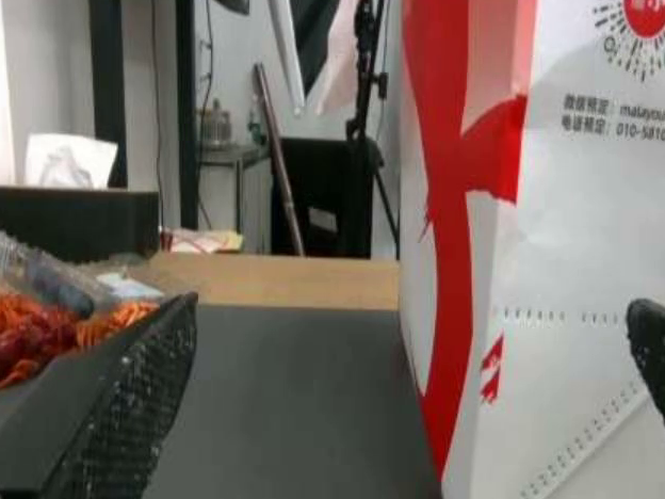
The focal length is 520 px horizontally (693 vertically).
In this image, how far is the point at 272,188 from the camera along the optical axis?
110.93 inches

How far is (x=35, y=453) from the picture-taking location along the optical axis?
0.254 ft

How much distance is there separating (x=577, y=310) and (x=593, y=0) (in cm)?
8.8

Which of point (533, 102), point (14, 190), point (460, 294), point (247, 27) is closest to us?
point (533, 102)

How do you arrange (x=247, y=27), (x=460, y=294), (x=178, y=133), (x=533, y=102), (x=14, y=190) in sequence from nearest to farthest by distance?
(x=533, y=102), (x=460, y=294), (x=14, y=190), (x=178, y=133), (x=247, y=27)

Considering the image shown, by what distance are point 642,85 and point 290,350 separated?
0.351 m

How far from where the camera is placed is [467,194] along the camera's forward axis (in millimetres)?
227

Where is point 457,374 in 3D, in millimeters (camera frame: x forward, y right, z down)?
(235, 59, 44)

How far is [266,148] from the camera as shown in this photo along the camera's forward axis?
2.561 meters

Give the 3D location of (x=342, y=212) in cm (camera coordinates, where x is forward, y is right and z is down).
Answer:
(275.8, 6.0, -14.6)

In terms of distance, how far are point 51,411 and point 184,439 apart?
0.898 feet

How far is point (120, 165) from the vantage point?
3.221 ft

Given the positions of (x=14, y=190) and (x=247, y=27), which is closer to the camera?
(x=14, y=190)

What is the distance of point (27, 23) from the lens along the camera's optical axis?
0.848 metres

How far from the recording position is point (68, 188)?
77.2cm

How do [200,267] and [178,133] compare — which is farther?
[178,133]

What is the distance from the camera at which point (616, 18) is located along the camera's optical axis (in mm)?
187

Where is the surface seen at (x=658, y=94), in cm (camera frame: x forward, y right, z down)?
(18.9, 12.4, -4.4)

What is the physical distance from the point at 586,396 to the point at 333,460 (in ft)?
0.542

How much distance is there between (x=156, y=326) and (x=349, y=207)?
247.6cm

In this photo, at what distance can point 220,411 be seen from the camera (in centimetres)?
37.8

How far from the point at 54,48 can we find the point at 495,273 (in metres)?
0.935
